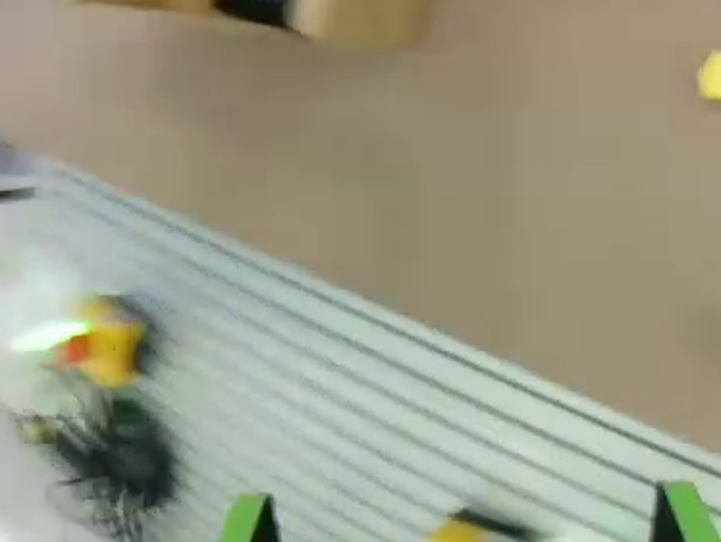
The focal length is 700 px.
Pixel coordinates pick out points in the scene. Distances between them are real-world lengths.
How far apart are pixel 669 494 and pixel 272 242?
15.08 inches

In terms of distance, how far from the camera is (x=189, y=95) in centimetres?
50.6

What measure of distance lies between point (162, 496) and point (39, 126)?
18.55 inches

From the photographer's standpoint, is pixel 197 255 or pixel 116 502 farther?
pixel 116 502

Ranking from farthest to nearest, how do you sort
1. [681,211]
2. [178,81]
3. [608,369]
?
[178,81], [608,369], [681,211]

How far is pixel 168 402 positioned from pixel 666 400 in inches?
23.86

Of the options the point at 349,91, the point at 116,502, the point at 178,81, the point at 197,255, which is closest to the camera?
the point at 349,91

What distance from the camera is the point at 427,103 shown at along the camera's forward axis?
39.5 centimetres

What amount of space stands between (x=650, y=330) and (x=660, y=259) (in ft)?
0.127

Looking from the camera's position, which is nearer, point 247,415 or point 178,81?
point 178,81

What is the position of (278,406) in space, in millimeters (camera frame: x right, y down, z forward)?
(-84, 135, 694)

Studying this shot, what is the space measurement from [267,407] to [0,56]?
0.480 m

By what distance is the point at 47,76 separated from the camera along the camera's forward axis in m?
0.621

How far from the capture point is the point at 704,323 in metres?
0.325

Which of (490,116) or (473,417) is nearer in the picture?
(490,116)

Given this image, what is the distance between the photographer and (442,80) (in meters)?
0.387

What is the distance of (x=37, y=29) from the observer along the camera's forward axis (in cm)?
62.4

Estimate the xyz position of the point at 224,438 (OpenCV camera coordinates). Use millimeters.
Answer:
(-154, 184, 755)

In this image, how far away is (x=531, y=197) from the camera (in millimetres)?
369

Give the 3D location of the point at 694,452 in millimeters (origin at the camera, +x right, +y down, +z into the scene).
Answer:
(245, 134, 461)

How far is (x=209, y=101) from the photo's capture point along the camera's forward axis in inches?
19.50

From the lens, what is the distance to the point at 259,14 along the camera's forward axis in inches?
16.89

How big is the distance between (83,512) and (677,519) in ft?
3.232
